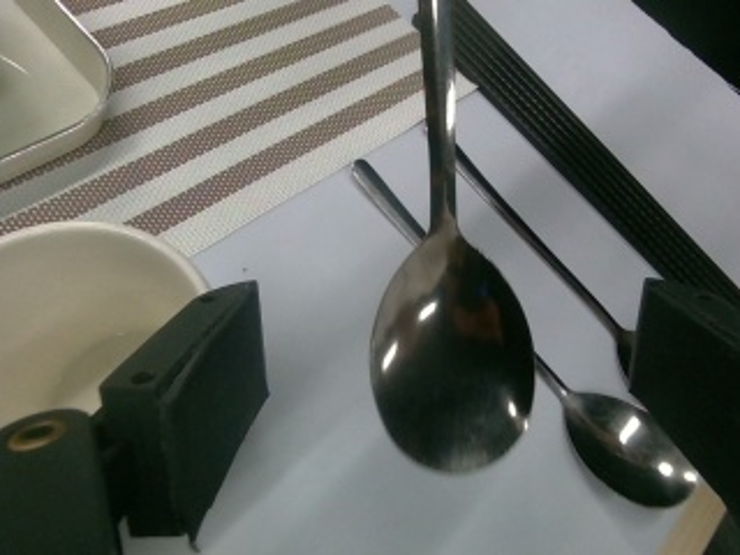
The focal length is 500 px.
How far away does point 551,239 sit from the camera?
0.231m

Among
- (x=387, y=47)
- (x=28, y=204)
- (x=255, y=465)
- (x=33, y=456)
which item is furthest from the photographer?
(x=387, y=47)

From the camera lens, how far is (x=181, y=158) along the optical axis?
0.692ft

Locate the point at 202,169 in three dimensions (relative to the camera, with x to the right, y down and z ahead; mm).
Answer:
(-68, -44, 211)

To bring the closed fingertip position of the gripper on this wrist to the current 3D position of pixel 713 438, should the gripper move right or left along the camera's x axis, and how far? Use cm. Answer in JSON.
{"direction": "right", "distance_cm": 3.6}

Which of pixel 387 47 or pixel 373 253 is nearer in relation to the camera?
pixel 373 253

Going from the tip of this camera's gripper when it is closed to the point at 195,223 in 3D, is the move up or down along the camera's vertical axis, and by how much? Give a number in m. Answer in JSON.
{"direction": "up", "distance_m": 0.029}

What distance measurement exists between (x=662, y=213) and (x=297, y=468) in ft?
0.707

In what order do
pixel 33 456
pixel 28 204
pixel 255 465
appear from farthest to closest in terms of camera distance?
1. pixel 28 204
2. pixel 255 465
3. pixel 33 456

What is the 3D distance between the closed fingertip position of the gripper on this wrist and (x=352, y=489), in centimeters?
9.0

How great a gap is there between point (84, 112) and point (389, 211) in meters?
0.129

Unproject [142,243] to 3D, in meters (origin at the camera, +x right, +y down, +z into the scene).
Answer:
(-0.054, -0.008, 0.123)

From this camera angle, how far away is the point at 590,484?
0.614 ft

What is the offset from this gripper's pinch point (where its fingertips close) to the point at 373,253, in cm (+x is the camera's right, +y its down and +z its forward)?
(-1.5, -1.8, 9.7)

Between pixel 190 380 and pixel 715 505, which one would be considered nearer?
pixel 190 380

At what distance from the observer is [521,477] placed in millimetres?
183

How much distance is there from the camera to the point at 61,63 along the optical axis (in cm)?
21.4

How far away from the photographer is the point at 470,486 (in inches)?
7.04

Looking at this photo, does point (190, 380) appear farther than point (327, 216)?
No

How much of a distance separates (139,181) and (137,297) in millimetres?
72

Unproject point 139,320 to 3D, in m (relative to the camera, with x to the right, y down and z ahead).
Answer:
(-0.073, 0.014, 0.166)

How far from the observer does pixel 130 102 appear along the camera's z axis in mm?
217

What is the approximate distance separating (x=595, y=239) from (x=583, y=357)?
0.204 ft

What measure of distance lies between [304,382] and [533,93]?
0.196 metres

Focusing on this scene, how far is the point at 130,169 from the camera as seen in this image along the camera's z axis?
204 mm

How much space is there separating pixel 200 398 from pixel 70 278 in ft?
0.261

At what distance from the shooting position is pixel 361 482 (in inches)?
6.81
